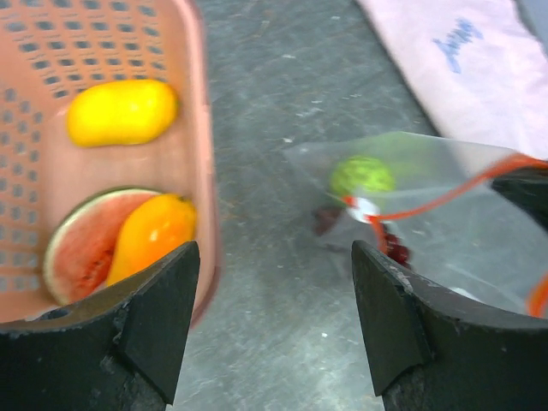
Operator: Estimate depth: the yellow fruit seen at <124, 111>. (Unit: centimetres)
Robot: 34.4 cm.
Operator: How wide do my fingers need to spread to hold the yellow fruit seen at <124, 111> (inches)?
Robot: 2.6 in.
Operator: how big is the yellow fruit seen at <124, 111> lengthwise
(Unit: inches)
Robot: 4.4 in.
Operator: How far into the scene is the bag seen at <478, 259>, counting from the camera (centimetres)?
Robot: 46.1 cm.
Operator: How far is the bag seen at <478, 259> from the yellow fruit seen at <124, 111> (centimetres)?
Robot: 48.4 cm.
